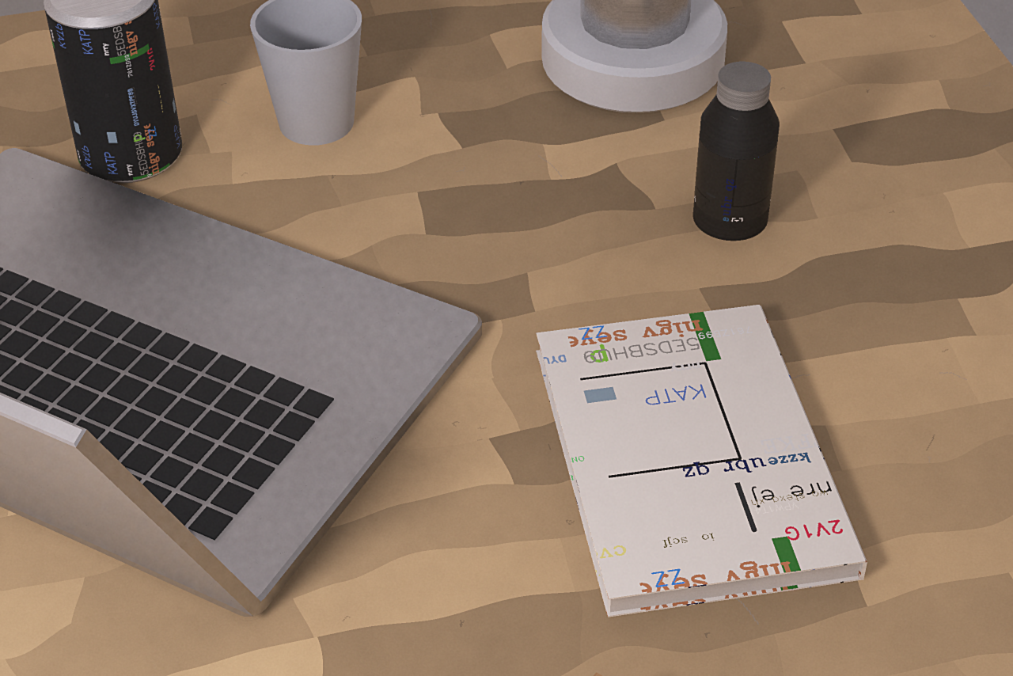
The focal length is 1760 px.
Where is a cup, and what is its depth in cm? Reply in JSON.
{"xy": [311, 75], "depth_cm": 108.5}
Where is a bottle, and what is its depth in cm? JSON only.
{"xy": [736, 155], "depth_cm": 101.6}
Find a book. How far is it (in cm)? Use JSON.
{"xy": [694, 461], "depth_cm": 91.0}
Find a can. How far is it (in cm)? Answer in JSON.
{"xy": [116, 86], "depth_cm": 105.1}
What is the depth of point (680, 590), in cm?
85.5
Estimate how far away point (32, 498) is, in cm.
83.8
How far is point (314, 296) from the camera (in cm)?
100.9
